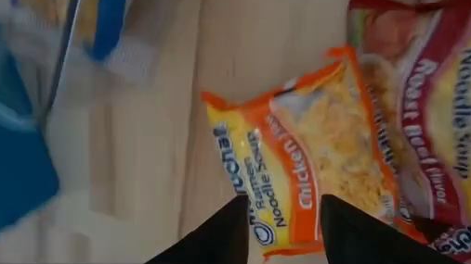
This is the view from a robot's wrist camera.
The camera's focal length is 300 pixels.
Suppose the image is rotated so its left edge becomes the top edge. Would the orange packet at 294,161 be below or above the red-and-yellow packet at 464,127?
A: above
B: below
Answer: A
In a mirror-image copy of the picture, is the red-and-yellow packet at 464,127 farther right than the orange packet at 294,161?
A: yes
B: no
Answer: B
